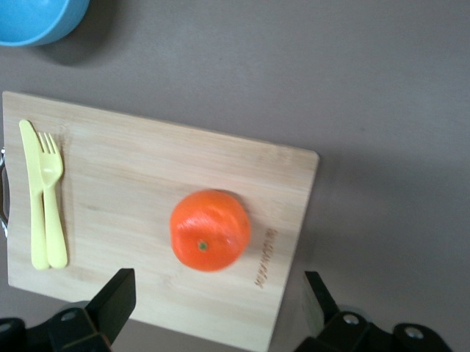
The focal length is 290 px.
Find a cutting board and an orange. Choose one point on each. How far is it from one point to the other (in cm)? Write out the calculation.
Cutting board: at (131, 166), depth ≈ 29.5 cm
Orange: at (209, 223), depth ≈ 24.2 cm
Difference across the image ≈ 10.0 cm
Depth difference = 29.5 - 24.2 = 5.3 cm
Straight-line distance = √(difference across the image² + depth difference²) = √(10.0² + 5.3²) = 11.3 cm
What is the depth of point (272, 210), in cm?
28.7
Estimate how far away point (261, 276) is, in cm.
30.7
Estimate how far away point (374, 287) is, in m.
0.31
